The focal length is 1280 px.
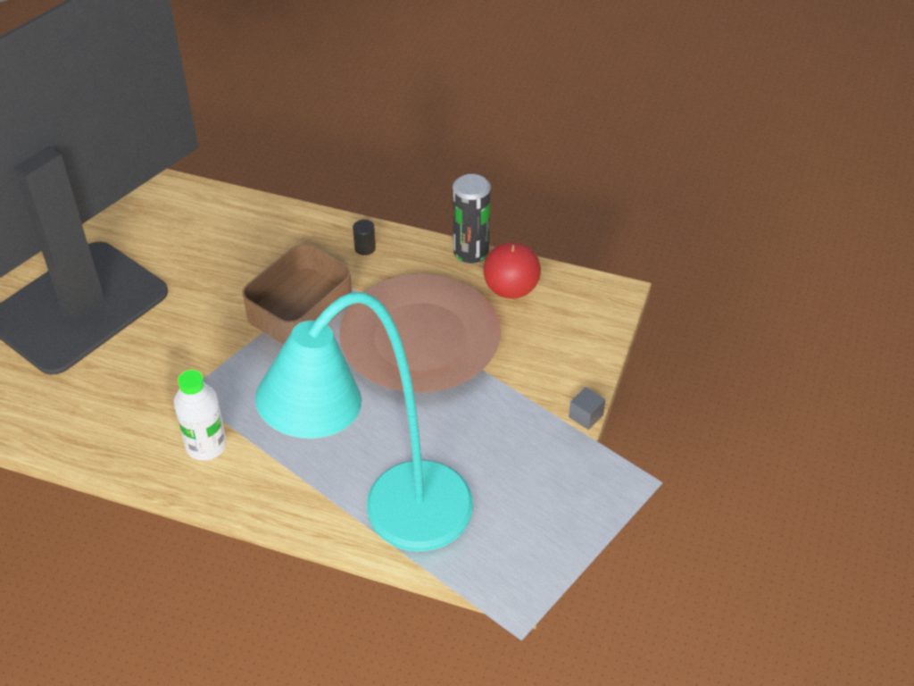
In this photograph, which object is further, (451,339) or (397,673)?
(397,673)

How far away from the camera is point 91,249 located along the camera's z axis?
1.89m

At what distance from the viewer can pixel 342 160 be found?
3300 mm

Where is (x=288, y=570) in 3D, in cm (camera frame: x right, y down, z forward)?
(-32.6, 44.0, 248.0)

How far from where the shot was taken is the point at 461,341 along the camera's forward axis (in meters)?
1.78

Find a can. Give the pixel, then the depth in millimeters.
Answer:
(471,218), 1813 millimeters

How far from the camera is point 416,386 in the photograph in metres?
1.71

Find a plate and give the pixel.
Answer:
[428, 330]

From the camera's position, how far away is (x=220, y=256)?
1.90 metres

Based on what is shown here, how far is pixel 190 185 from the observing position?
200.5 centimetres

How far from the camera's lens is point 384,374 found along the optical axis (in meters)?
1.73

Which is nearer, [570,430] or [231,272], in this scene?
[570,430]

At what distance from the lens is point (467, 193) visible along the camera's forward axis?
1.79 metres

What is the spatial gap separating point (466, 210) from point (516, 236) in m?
1.31

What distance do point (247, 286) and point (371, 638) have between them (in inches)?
34.43

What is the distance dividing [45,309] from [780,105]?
7.433ft

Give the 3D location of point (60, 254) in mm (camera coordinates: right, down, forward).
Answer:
(-529, -118, 1706)

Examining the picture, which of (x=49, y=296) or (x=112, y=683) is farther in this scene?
(x=112, y=683)

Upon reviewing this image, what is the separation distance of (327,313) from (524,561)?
0.47 m
